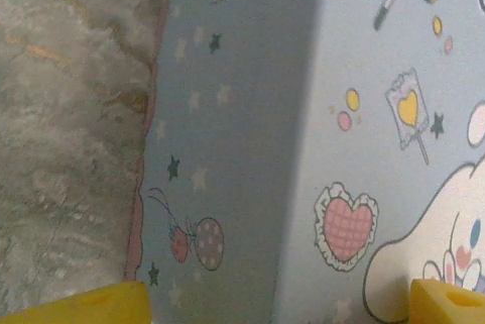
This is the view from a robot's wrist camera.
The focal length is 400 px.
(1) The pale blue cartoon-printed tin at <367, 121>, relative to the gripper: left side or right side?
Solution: Right
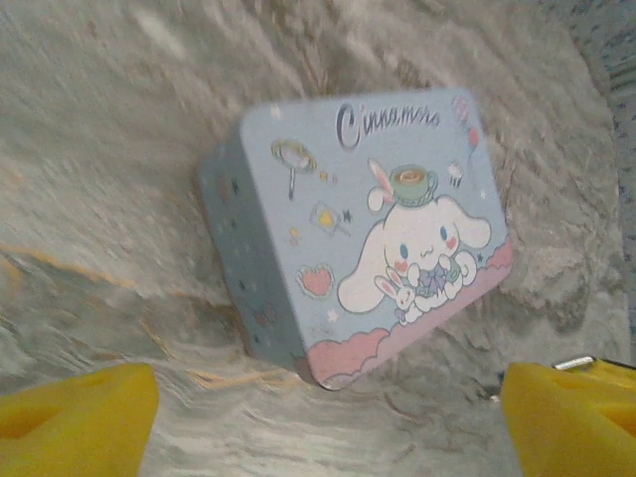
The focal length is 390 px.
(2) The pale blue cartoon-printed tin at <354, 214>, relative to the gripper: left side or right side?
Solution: Right
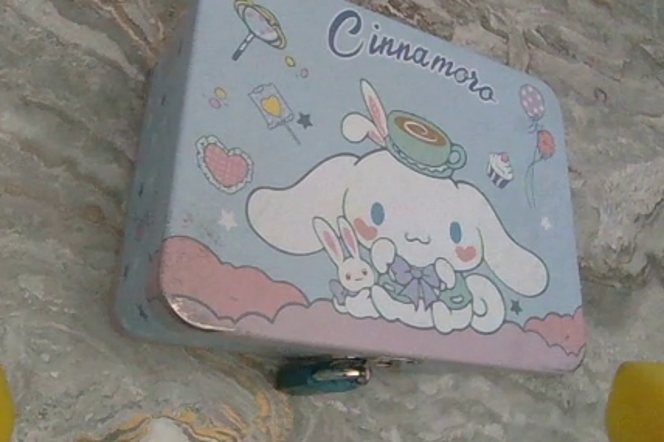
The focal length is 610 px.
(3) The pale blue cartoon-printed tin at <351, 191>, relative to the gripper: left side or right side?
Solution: Right
